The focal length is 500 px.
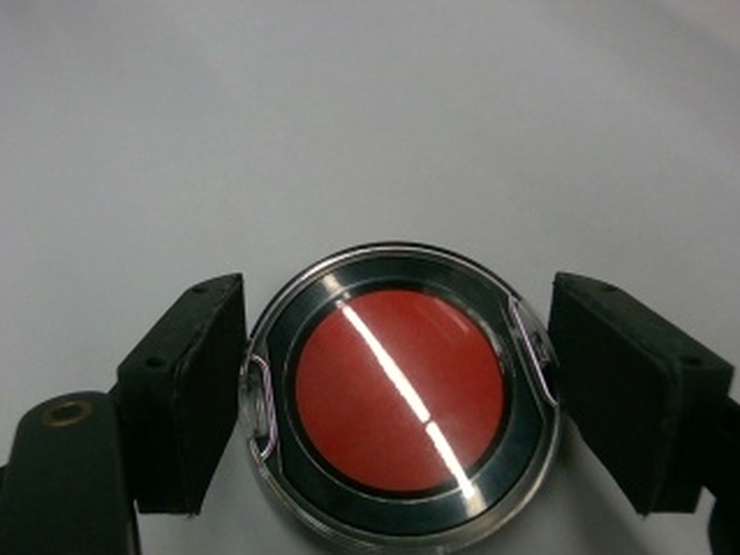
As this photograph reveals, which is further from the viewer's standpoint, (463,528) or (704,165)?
(704,165)

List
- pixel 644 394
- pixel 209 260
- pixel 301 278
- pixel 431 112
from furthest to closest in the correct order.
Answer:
pixel 431 112 → pixel 209 260 → pixel 301 278 → pixel 644 394

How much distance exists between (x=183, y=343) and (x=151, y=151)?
0.09 metres

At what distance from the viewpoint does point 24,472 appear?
5.1 centimetres

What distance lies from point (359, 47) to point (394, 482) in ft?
0.43

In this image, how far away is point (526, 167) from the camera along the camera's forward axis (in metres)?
0.13

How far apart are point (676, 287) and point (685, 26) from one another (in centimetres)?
10.0

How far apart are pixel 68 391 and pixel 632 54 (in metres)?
0.18

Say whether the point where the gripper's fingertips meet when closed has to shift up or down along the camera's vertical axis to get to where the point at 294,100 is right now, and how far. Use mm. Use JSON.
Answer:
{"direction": "up", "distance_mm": 58}

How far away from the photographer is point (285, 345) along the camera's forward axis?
3.44 inches

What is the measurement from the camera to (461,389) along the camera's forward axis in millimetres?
83

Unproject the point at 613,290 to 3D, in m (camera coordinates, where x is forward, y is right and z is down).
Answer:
(0.083, 0.040, 0.002)

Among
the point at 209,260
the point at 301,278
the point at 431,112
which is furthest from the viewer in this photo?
the point at 431,112

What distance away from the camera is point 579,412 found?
0.270 ft

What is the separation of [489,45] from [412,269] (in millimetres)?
101

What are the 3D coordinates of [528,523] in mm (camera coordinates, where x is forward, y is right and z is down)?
(89, 28, 43)

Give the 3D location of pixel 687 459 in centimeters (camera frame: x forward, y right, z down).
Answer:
(6.4, 4.0, 2.3)

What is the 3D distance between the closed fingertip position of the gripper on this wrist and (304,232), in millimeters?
30

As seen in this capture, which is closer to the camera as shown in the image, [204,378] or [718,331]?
[204,378]

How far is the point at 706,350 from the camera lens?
64mm

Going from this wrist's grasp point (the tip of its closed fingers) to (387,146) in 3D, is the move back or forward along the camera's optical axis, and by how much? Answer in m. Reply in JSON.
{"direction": "forward", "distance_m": 0.024}

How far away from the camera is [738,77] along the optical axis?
14.9 cm

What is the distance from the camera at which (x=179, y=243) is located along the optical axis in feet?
0.40

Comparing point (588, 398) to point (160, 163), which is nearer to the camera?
point (588, 398)

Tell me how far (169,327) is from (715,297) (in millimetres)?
113

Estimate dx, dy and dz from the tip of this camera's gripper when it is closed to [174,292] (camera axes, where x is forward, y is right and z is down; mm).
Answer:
(3, -51, -3)

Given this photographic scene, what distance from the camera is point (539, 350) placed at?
8.6 centimetres
